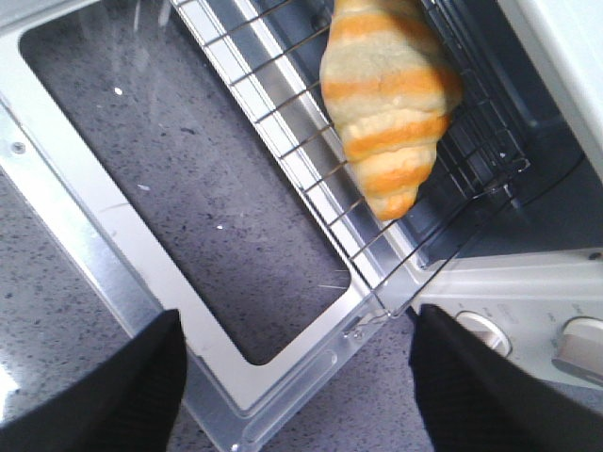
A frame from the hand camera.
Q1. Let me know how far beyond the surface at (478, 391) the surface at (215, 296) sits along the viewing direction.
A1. The depth of the surface at (215, 296) minus the depth of the surface at (478, 391) comes out to 213 mm.

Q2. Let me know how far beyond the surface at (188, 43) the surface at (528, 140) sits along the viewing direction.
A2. The depth of the surface at (528, 140) minus the depth of the surface at (188, 43) comes out to 65 mm.

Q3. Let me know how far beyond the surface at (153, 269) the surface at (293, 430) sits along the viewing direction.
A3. The depth of the surface at (293, 430) minus the depth of the surface at (153, 269) comes out to 61 mm.

